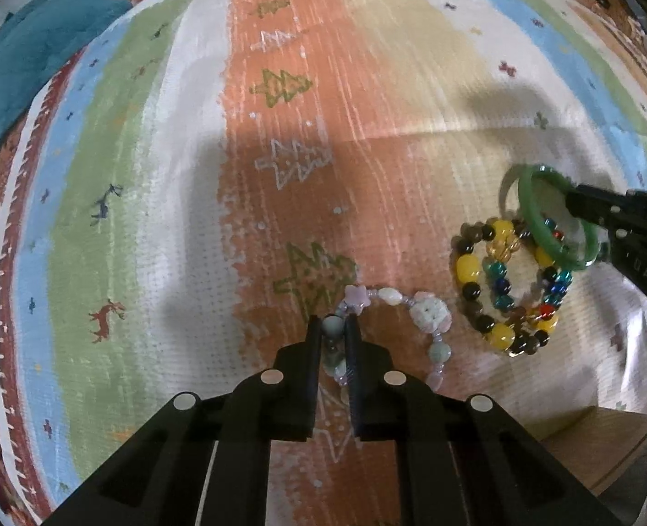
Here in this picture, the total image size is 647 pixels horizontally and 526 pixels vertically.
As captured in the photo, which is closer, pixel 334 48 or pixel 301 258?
pixel 301 258

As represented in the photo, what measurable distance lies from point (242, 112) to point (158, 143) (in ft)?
0.214

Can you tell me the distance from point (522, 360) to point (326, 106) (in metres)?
0.189

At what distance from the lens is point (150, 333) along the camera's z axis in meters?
0.133

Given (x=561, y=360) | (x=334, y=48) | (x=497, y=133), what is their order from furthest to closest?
1. (x=334, y=48)
2. (x=497, y=133)
3. (x=561, y=360)

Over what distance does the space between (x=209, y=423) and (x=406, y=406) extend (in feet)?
0.170

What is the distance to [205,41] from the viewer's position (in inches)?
7.35

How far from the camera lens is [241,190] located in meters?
0.146

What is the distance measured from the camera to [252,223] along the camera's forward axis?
0.463 ft

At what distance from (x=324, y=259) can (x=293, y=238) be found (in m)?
0.019

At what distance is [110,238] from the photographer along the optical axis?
14.9cm

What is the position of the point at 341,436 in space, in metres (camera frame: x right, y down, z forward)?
(0.008, 0.081, 0.114)

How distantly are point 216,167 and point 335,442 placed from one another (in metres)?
0.160

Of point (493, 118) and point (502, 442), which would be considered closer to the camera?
point (502, 442)

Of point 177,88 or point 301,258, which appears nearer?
point 301,258

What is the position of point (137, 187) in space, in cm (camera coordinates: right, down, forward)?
(-12.5, -4.9, 15.4)

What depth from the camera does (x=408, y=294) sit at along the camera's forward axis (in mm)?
130

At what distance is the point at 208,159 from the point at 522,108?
0.228 meters

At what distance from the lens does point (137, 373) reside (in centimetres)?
12.8

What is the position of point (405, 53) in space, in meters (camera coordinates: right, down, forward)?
(0.062, -0.161, 0.167)

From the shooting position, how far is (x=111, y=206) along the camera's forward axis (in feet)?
0.506

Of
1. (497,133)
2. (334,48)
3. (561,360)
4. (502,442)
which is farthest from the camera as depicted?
(334,48)

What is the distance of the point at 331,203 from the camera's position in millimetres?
142
